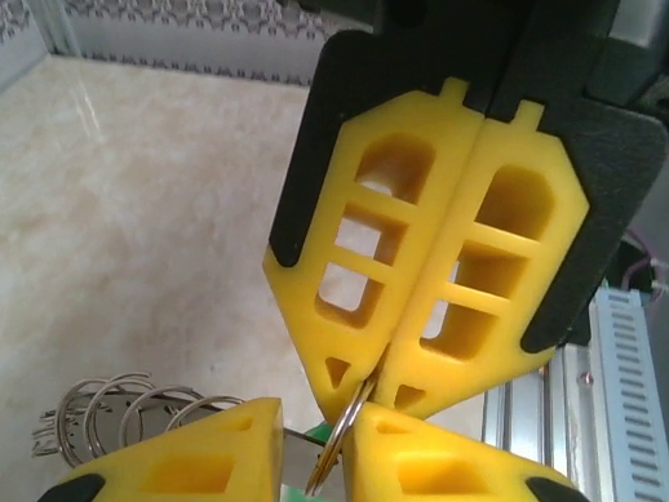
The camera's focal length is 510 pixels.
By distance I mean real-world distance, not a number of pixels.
**The spot at pixel (602, 213) to the spot at pixel (178, 451), how far?**
approximately 7.1 cm

**What's the depth of the spot at pixel (639, 498) in this frame?**
approximately 35.8 cm

**Compute the depth of the spot at pixel (304, 217) in camera coordinates.**
approximately 8.3 cm

